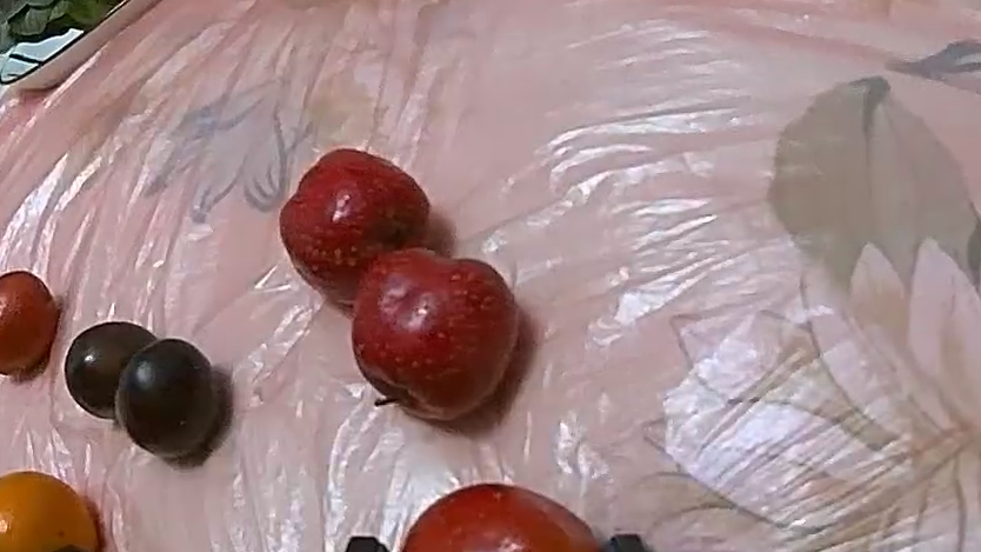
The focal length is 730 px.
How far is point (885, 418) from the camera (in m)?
0.108
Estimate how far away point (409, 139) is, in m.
0.184
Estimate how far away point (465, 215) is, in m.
0.163
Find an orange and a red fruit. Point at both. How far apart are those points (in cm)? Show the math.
Orange: pixel (27, 516), depth ≈ 15.2 cm
Red fruit: pixel (353, 207), depth ≈ 14.7 cm
Difference in the image plane ≈ 11.3 cm
Depth difference = 15.2 - 14.7 = 0.5 cm
Total distance = √(difference in the image plane² + depth difference²) = √(11.3² + 0.5²) = 11.3 cm
